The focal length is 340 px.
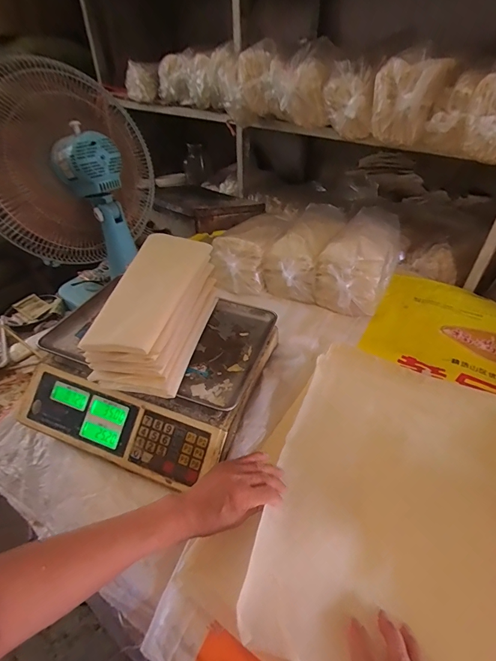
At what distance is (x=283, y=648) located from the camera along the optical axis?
309 millimetres

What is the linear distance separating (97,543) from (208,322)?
0.36 meters

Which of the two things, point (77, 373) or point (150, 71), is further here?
point (150, 71)

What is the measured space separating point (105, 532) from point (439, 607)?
37.3 centimetres

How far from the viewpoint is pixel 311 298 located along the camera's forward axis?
0.80 meters

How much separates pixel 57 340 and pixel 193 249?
0.865 ft

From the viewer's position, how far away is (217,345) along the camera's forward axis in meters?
0.57

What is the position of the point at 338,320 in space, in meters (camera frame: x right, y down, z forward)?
(0.194, -0.023, 0.740)

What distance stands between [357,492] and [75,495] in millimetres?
390

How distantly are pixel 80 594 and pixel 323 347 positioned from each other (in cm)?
51.5

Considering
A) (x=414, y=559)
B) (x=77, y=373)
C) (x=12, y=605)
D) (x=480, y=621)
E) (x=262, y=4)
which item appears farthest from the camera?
(x=262, y=4)

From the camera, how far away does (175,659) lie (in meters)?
0.37

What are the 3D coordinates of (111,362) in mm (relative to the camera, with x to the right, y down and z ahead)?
(-186, 44, 469)

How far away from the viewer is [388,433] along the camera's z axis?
0.54 meters

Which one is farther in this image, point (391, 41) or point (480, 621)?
point (391, 41)

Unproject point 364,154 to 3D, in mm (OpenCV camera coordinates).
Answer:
(410, -622, 1215)

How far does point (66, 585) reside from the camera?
12.94 inches

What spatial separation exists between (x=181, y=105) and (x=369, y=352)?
100.1 centimetres

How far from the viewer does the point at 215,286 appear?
82.4 cm

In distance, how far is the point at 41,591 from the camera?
1.040 ft

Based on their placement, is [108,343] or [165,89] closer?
[108,343]

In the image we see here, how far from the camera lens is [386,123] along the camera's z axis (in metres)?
0.71

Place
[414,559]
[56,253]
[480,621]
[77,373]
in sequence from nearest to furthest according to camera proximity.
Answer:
[480,621] → [414,559] → [77,373] → [56,253]
